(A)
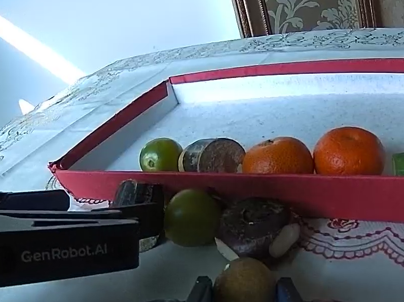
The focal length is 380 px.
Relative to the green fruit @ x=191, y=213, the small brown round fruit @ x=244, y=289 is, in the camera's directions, 0.029 m to the right, 0.023 m down and 0.073 m back.
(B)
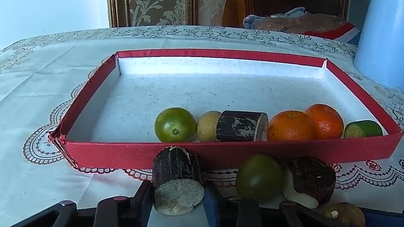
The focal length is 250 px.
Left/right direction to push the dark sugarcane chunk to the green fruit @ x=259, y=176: right.
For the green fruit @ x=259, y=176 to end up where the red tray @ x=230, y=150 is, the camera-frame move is 0.017 m to the left, 0.016 m up and 0.016 m forward.
